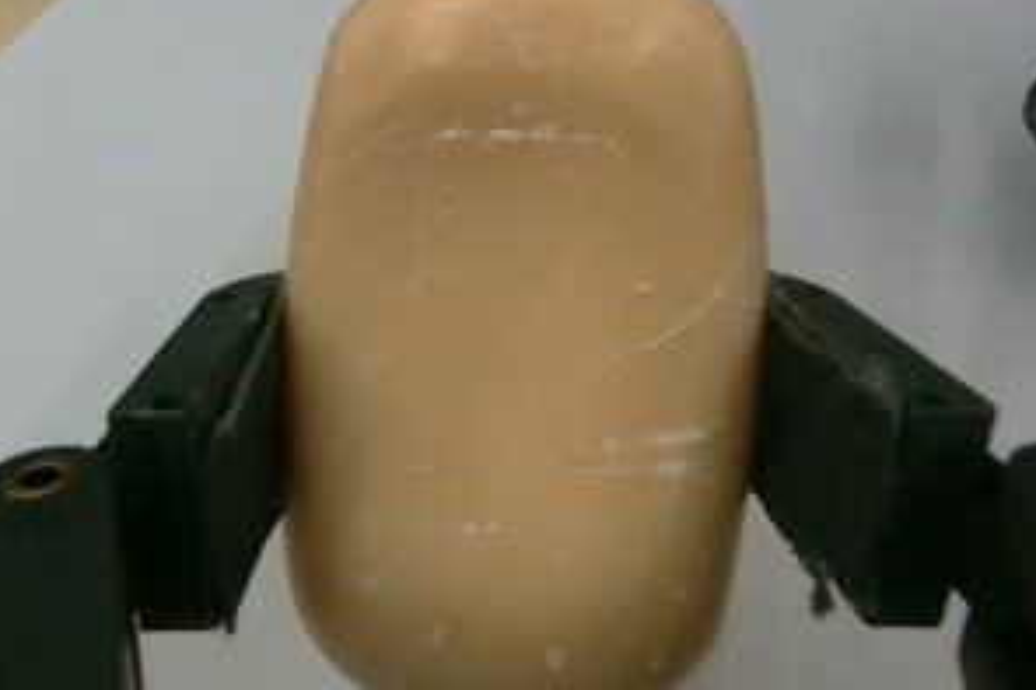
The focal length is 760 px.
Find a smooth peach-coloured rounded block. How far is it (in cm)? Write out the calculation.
Position in the image: (526, 281)
Opposite edges: (285, 315), (761, 315)
Size in pixels = 761 - 285 = 476 px
Physical size ≈ 5.5 cm
Depth = focal length * physical size / size in pixels = 760 * 5.5 / 476 = 8.8 cm
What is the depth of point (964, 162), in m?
0.274
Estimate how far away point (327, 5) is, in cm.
35.8
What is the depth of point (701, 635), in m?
0.082
